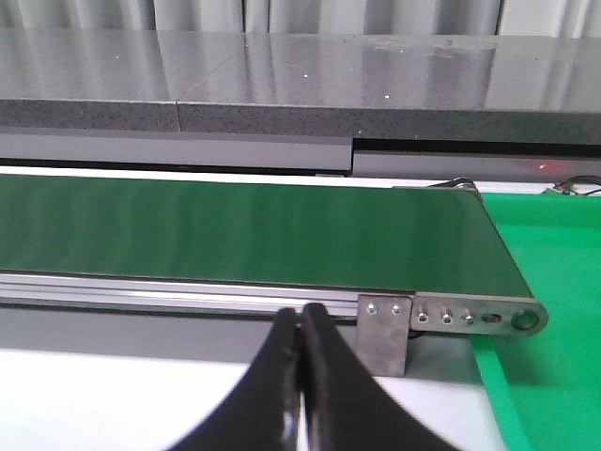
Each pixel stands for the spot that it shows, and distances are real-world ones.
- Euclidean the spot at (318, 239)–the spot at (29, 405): 22.2cm
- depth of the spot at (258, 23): 114.0cm
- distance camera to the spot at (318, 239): 34.1cm
